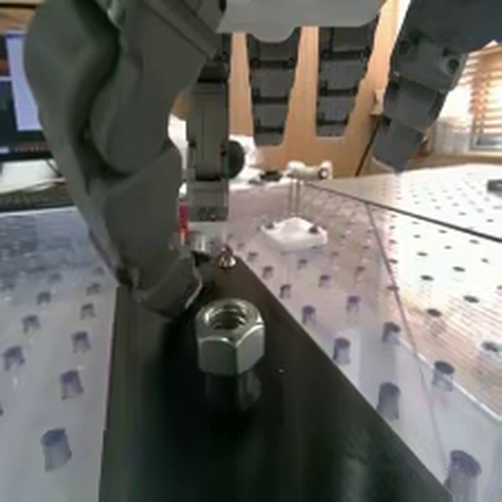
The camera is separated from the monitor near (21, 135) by 87 cm.
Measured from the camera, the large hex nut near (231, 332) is 8 cm away.
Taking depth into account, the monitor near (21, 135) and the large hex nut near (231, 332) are 107 cm apart.
